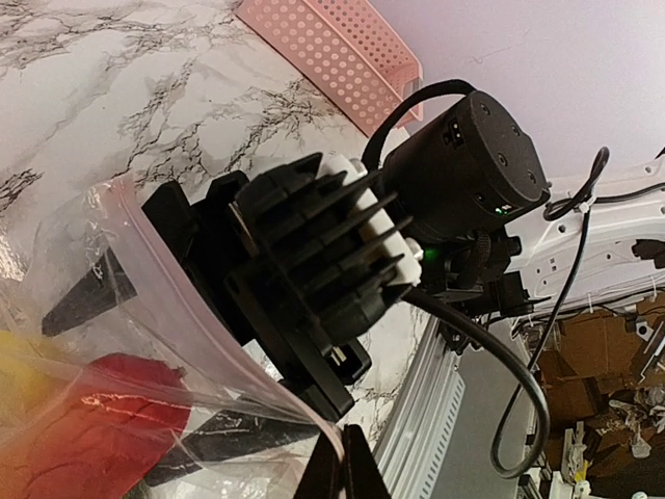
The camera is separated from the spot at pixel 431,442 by 16.0 inches.
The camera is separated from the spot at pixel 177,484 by 7.2 inches.
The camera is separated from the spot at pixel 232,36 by 13.7 inches.
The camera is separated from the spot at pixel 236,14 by 14.1 inches.
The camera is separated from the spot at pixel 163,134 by 10.2 inches.
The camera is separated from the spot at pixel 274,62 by 15.4 inches.
